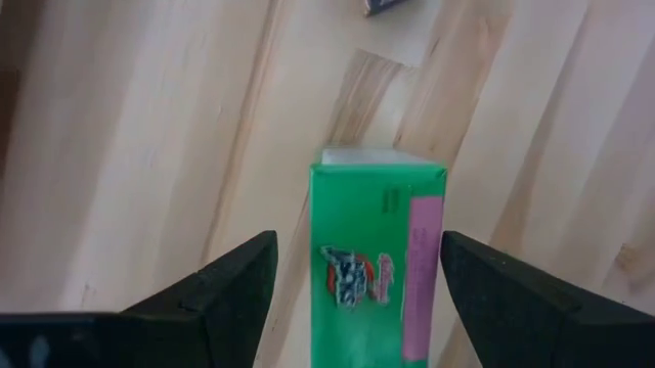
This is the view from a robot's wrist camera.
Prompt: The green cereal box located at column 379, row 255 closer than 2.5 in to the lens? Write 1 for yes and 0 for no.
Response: 0

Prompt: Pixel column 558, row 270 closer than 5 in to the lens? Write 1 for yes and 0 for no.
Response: 0

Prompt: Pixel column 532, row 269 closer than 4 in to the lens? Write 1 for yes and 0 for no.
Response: 1

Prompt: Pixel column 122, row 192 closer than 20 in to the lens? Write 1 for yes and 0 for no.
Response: 1

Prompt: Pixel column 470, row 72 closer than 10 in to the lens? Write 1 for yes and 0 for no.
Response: 1

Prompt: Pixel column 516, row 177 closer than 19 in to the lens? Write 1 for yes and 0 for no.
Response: 1

